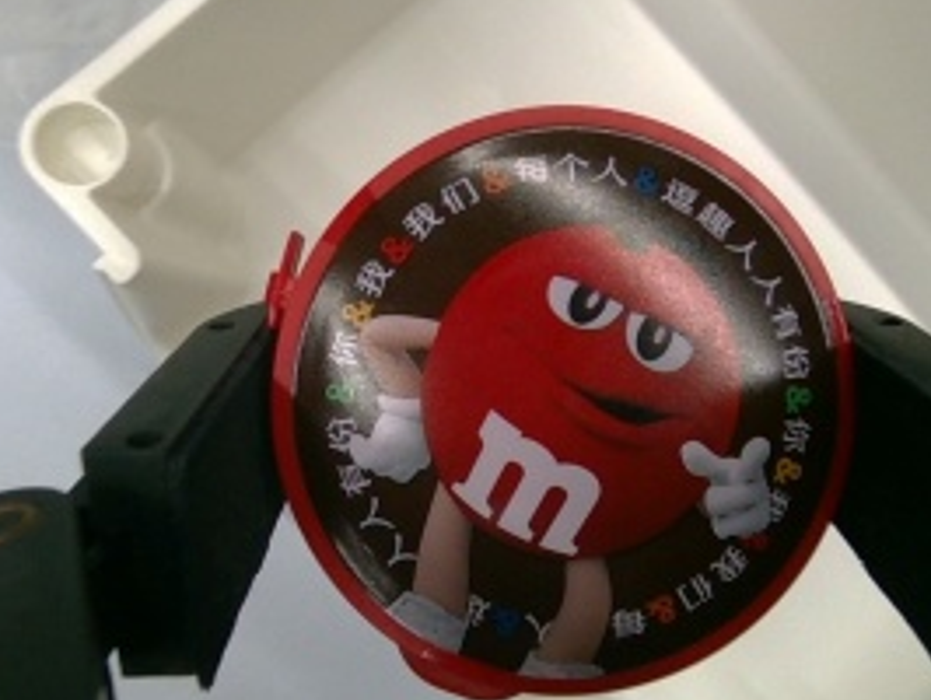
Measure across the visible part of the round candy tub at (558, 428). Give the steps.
Physical size ≈ 6.3 cm
Edges: (274, 404), (852, 404)
Size in the image = 852 − 274 = 578 px
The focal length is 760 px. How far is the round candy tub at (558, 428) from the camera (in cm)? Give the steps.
Depth = focal length × physical size / size in the image = 760 × 6.3 / 578 = 8.3 cm
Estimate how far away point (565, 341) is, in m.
0.081
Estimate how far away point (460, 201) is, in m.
0.080
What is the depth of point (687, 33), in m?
0.247
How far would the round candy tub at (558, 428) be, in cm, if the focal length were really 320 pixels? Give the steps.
Depth = focal length × physical size / size in the image = 320 × 6.3 / 578 = 3.5 cm
